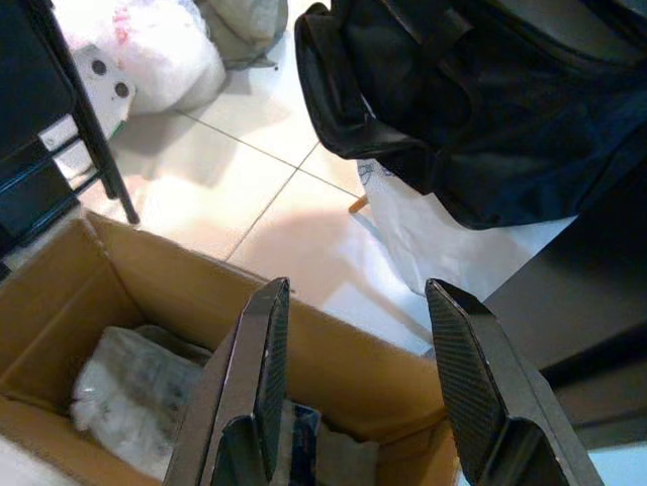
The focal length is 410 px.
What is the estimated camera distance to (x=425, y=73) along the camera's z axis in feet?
1.37

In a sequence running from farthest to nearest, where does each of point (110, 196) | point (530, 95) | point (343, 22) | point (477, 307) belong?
1. point (110, 196)
2. point (343, 22)
3. point (530, 95)
4. point (477, 307)

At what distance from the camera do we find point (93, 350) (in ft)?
1.69

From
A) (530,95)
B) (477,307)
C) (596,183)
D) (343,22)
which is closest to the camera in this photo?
(477,307)

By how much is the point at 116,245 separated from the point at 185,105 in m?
0.72

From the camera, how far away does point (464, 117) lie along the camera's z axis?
0.40 meters

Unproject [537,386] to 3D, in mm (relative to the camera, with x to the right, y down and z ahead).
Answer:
(37, 26, 73)

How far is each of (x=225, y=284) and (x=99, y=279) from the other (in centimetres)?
18.2

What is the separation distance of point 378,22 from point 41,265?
0.43m

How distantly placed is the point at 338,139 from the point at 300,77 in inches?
4.71

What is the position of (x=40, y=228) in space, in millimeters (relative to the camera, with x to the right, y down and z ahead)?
(-552, -21, 793)

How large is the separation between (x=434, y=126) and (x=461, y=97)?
46 millimetres

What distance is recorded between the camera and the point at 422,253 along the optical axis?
61.8cm

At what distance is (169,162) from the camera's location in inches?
38.89

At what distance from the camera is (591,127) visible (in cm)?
35.0

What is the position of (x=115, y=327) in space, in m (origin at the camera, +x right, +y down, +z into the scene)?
(-0.274, 0.115, 0.534)

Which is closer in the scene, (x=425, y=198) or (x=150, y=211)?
(x=425, y=198)

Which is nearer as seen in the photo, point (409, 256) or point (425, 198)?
point (425, 198)

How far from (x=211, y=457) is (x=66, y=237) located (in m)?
0.41

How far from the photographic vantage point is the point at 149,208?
0.91 meters

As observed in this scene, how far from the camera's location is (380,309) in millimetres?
870

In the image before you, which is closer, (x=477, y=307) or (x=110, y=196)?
(x=477, y=307)

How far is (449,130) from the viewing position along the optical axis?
420 millimetres
